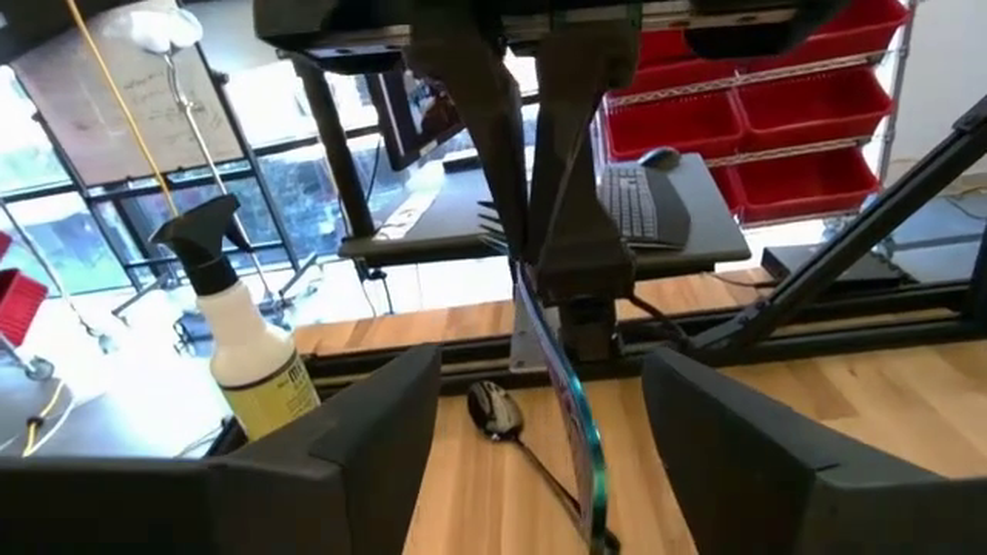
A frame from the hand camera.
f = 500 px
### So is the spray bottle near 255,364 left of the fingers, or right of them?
Left

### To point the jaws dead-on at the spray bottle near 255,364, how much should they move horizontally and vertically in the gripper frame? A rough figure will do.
21 cm left; 15 cm down

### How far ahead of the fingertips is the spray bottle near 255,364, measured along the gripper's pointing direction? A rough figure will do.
About 27 cm

